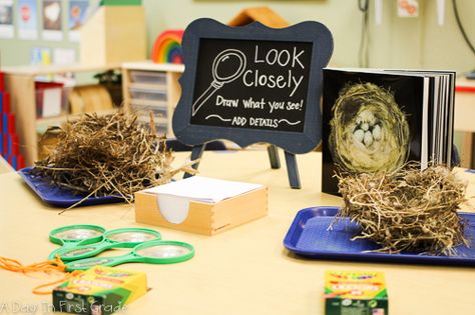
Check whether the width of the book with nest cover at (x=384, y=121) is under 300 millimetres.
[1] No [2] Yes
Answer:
2
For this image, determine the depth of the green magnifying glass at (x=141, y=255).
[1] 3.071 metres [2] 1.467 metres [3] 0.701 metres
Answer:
2
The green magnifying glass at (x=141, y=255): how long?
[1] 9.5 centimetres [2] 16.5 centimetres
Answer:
2
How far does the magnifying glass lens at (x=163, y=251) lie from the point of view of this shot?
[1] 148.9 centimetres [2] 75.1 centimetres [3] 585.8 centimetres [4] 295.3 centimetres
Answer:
1
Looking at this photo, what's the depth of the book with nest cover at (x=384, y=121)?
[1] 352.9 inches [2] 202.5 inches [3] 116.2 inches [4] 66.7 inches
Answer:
4
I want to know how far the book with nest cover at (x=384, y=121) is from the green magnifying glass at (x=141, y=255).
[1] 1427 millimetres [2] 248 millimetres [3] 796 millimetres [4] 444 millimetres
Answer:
4
